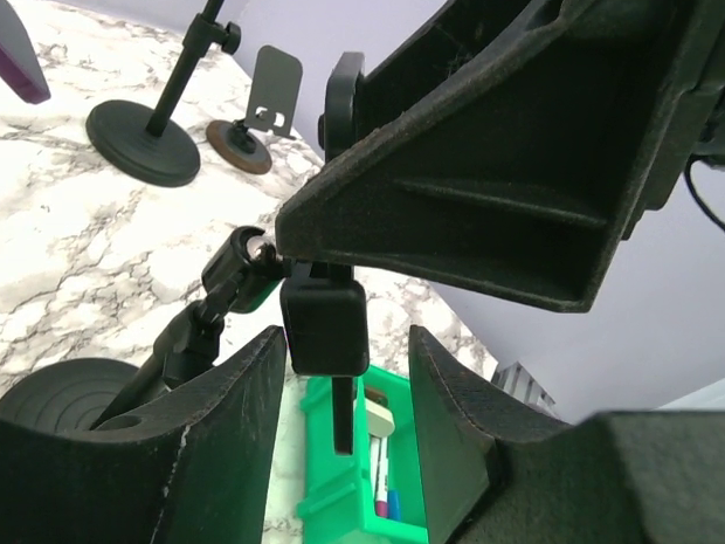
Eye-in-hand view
Q: Can you tell if pixel (x=559, y=66) is more than 0.04 metres away from the camera? Reply YES or NO.
A: YES
Q: How long would a straight line from pixel (x=488, y=100) to pixel (x=559, y=66) be (m)? Leave out the unit.
A: 0.015
Q: How far is pixel (x=668, y=69) to pixel (x=310, y=157) (m)? Leave out the unit.
A: 0.691
Q: I want to know how far pixel (x=594, y=167) is from pixel (x=639, y=364). In m, please. Leave out the unit.
A: 0.681
Q: What's the camera depth reading for pixel (x=639, y=364) (m)? Leave out the unit.
A: 0.661
Q: Pick the nearer of pixel (x=594, y=167) and pixel (x=275, y=283).
A: pixel (x=594, y=167)
Q: Of the two, pixel (x=310, y=157) and pixel (x=668, y=69), which is closest to the camera?
A: pixel (x=668, y=69)
Q: Tell me how far into the scene pixel (x=488, y=100) sits, measured from the camera. In m, please. Leave out the unit.
A: 0.098
